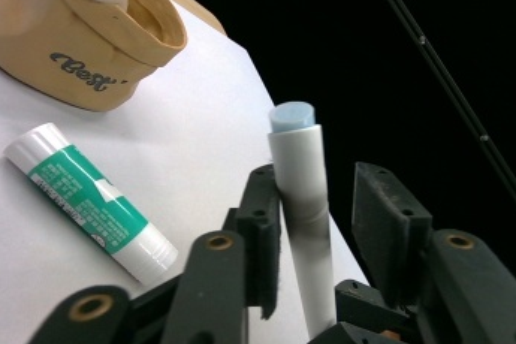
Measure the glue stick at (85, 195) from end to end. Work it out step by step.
True span ≈ 9.5 cm
Opposite edges: (24, 134), (162, 272)
Span in the image = √((162 - 24)² + (272 - 134)²) = 195 px
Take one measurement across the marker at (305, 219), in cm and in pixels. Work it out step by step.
True span ≈ 1.2 cm
Opposite edges: (286, 222), (328, 217)
Span in the image = √((328 - 286)² + (222 - 217)²) = 42 px
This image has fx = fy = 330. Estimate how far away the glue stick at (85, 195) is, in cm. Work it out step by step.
Distance from the camera = focal length · true span / span in the image = 330 · 9.5 / 195 = 16.1 cm
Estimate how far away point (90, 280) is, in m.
0.164
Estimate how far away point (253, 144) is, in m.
0.424
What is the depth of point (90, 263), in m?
0.168
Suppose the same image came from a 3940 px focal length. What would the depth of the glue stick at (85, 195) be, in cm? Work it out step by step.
Distance from the camera = focal length · true span / span in the image = 3940 · 9.5 / 195 = 191.9 cm
